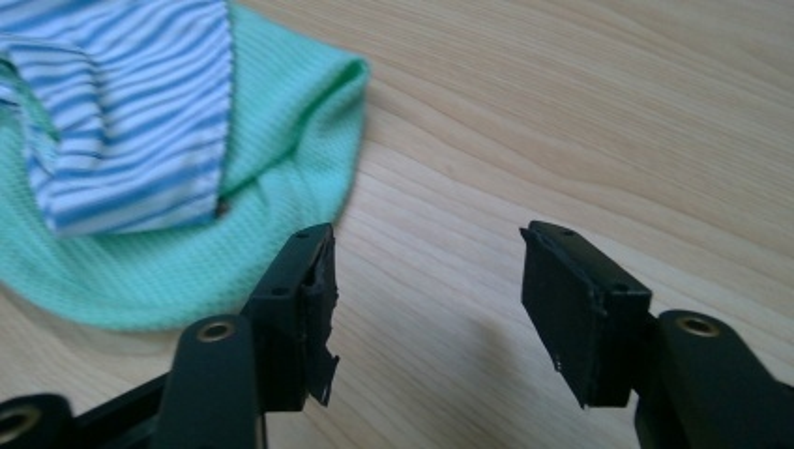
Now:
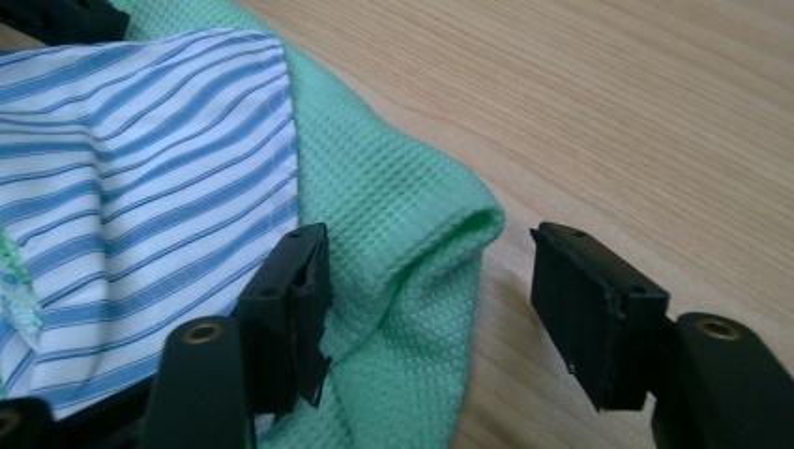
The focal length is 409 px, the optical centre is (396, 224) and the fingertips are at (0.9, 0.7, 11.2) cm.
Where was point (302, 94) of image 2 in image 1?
[241, 18]
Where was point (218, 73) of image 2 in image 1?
[175, 7]
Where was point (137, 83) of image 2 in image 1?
[117, 16]
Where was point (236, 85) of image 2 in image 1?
[189, 14]
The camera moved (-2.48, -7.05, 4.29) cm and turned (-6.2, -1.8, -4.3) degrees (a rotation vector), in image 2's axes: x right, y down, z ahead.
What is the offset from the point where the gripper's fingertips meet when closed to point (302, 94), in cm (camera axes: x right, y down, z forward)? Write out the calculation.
Match in image 1: (241, 18)
Lens distortion: small
With the camera's turn undone = (241, 18) rotated by (6.2, 1.8, 4.3) degrees = (264, -50)
Shift in y = -50 - 94 = -144 px
Pixels from centre = -50 - 224 = -274 px
Depth = (focal length * move down - pixels from centre * move ahead) / shift = (409 * (-7.05) - (-274) * 4.29) / (-144) = (-2883.45 - (-1175.46)) / (-144) = -1707.99 / (-144) = 11.9 cm
Right of the camera = (x - centre x) * depth / focal length = (302 - 396) * 11.9 / 409 = -2.7 cm
Down from the camera = (y - centre y) * depth / focal length = (94 - 224) * 11.9 / 409 = -3.8 cm
From the fingertips = (right, down, depth) - fingertips = (-2.7, -3.8, 11.9) - (0.9, 0.7, 11.2) = (-3.6, -4.5, 0.7) cm
Would the fingertips close on that exact spot? no
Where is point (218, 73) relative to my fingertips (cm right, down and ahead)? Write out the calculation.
Match in image 1: (175, 7)
Lens distortion: small
With the camera's turn undone = (175, 7) rotated by (6.2, 1.8, 4.3) degrees = (196, -66)
Shift in y = -66 - 73 = -139 px
Pixels from centre = -66 - 224 = -290 px
Depth = (focal length * move down - pixels from centre * move ahead) / shift = (409 * (-7.05) - (-290) * 4.29) / (-139) = (-2883.45 - (-1244.1)) / (-139) = -1639.35 / (-139) = 11.8 cm
Right of the camera = (x - centre x) * depth / focal length = (218 - 396) * 11.8 / 409 = -5.1 cm
Down from the camera = (y - centre y) * depth / focal length = (73 - 224) * 11.8 / 409 = -4.4 cm
From the fingertips = (right, down, depth) - fingertips = (-5.1, -4.4, 11.8) - (0.9, 0.7, 11.2) = (-6.0, -5.1, 0.6) cm
Would the fingertips close on that exact spot? no
